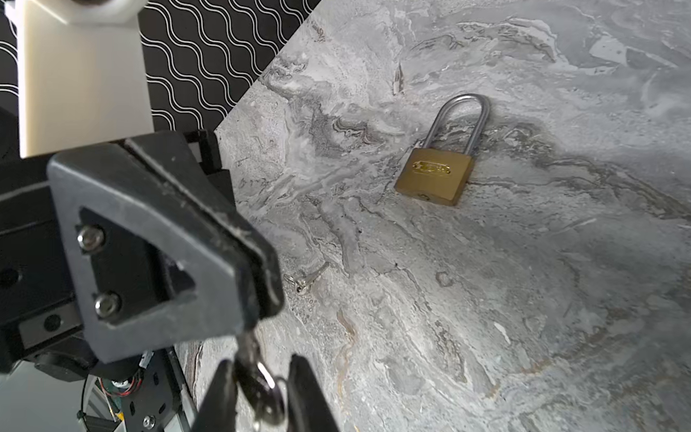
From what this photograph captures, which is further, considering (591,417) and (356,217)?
(356,217)

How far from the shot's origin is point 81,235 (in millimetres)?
92

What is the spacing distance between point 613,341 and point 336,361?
183 mm

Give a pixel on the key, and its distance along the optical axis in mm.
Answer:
[263, 397], 89 mm

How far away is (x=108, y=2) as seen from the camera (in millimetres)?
97

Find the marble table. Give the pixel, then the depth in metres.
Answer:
[598,30], 0.365 metres

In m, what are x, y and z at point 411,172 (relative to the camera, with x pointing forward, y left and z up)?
(0.365, -0.060, 0.042)

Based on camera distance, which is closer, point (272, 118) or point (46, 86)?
point (46, 86)

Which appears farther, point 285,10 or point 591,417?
point 285,10

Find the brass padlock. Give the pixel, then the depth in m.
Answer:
(433, 173), 0.353 m

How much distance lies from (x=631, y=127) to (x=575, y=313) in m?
0.14

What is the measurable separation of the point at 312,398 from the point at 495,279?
0.25m

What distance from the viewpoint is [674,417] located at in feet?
0.80

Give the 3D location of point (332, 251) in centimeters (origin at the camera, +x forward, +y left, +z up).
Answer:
(37.9, 1.7, -3.3)

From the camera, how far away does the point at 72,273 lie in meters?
0.10

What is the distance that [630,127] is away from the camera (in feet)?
1.04

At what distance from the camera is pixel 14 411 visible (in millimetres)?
487

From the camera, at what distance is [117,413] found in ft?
1.29

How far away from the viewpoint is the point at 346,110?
0.47 m

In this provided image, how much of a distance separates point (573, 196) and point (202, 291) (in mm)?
307
